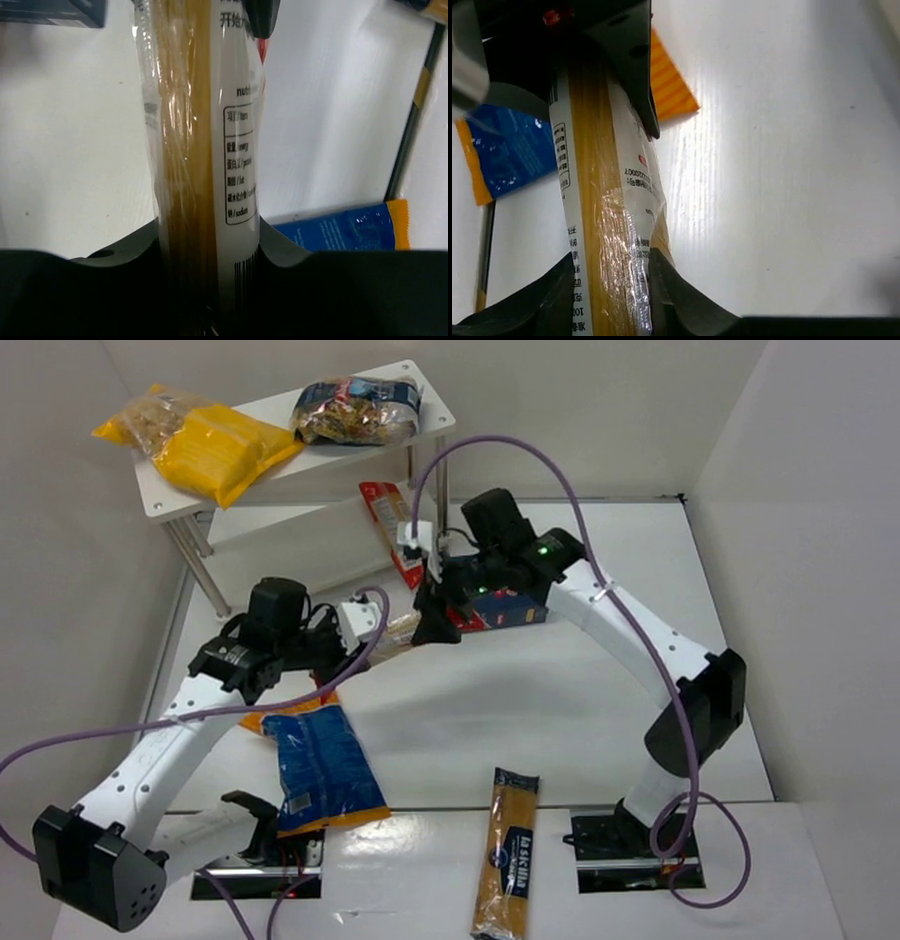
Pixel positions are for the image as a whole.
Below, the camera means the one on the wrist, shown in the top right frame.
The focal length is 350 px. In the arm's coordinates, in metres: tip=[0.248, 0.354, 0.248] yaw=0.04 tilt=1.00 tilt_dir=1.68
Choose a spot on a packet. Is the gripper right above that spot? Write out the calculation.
Packet: pixel (606, 205)
Where the gripper would land: (616, 255)
Offset right in the picture ≈ 0.000 m
Offset up in the picture ≈ 0.019 m
Picture right, in the arm's axes = (cos(yaw), sin(yaw)) = (cos(0.04), sin(0.04)) = (0.999, 0.040)
Picture up, in the arm's axes = (-sin(yaw), cos(yaw)) = (-0.040, 0.999)
Move = offset right × picture right + offset up × picture up = 0.000 × (0.999, 0.040) + 0.019 × (-0.040, 0.999) = (-0.001, 0.019) m
Target = tip + move = (0.248, 0.354) + (-0.001, 0.019) = (0.247, 0.373) m
Length of the move = √((-0.001)² + 0.019²) = 0.019 m
Lined up (within 0.02 m)? 0.019 < 0.02, so yes
